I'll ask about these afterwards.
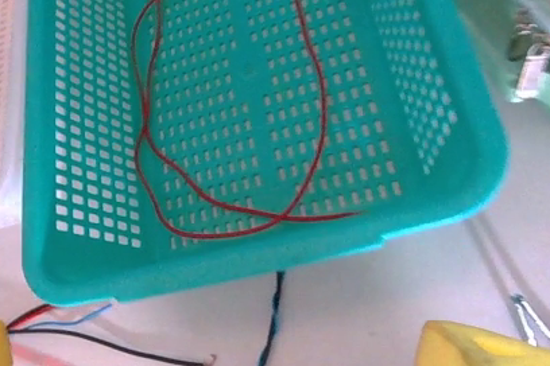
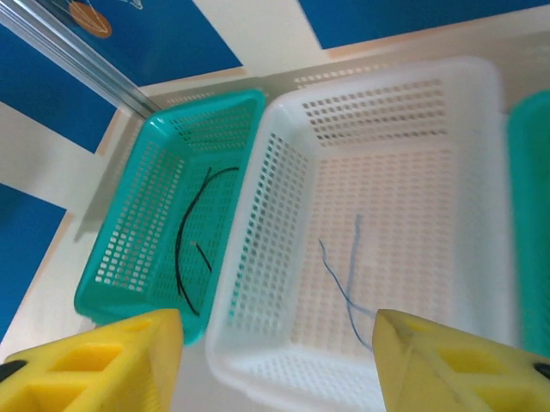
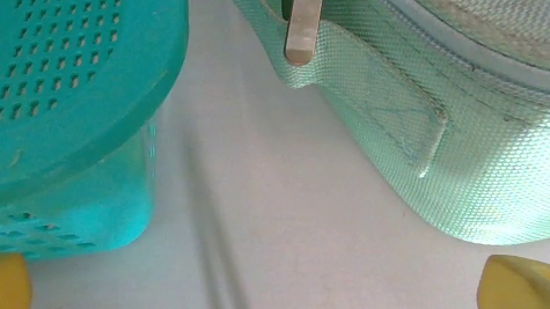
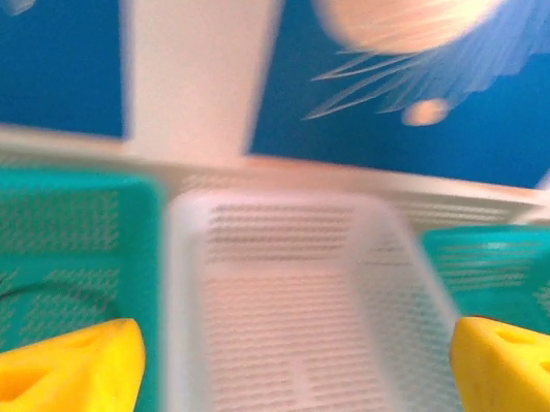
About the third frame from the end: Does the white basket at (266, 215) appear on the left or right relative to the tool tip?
left
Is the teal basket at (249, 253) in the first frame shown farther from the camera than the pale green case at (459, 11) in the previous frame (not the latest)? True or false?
true
